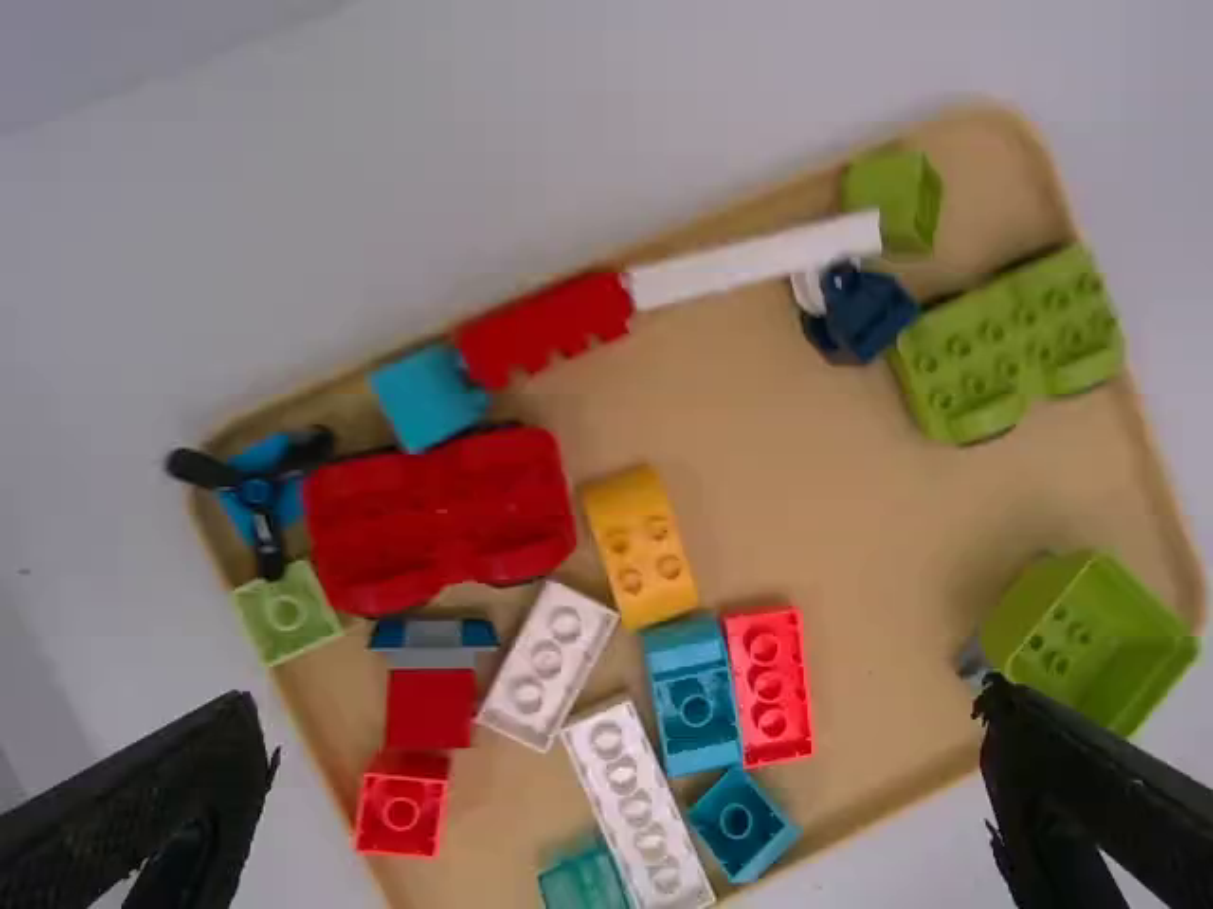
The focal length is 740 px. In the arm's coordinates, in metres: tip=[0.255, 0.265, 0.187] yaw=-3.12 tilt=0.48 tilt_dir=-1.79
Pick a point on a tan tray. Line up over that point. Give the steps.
Tan tray: pixel (908, 750)
Where the gripper would land: (564, 558)
Error right in the image ≈ 0.155 m
Error up in the image ≈ -0.093 m
Image right, in the arm's axes = (cos(yaw), sin(yaw)) = (cos(-3.12), sin(-3.12)) = (-1.000, -0.022)
Image up, in the arm's axes = (-sin(yaw), cos(yaw)) = (0.022, -1.000)
Move = error right · image right + error up · image up = 0.155 · (-1.000, -0.022) + (-0.093) · (0.022, -1.000) = (-0.157, 0.090) m
Target = tip + move = (0.255, 0.265) + (-0.157, 0.090) = (0.098, 0.355) m
Distance to move = √((-0.157)² + 0.090²) = 0.181 m
Lined up to begin with (within 0.02 m)? 0.181 ≥ 0.02, so no
